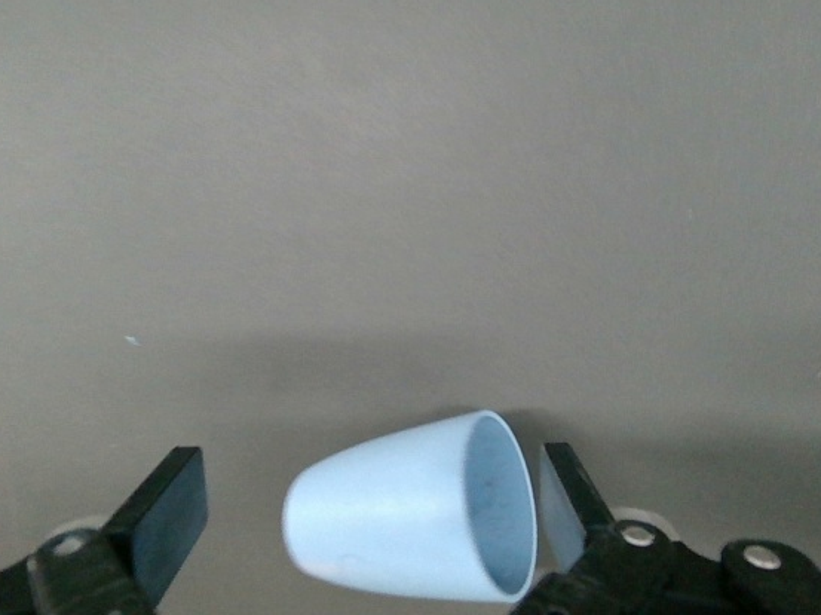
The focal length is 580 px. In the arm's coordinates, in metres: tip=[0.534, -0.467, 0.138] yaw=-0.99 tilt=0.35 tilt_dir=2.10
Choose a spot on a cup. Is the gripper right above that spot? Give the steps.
Cup: pixel (422, 511)
Spot straight below the gripper: (483, 366)
Error right in the picture ≈ -0.009 m
Error up in the picture ≈ -0.042 m
Picture right, in the arm's axes = (cos(yaw), sin(yaw)) = (cos(-0.99), sin(-0.99)) = (0.549, -0.836)
Picture up, in the arm's axes = (-sin(yaw), cos(yaw)) = (0.836, 0.549)
Move = error right · picture right + error up · picture up = -0.009 · (0.549, -0.836) + (-0.042) · (0.836, 0.549) = (-0.040, -0.016) m
Target = tip + move = (0.534, -0.467) + (-0.040, -0.016) = (0.494, -0.483) m
Length of the move = √((-0.040)² + (-0.016)²) = 0.043 m
Lined up (within 0.02 m)? 0.043 ≥ 0.02, so no
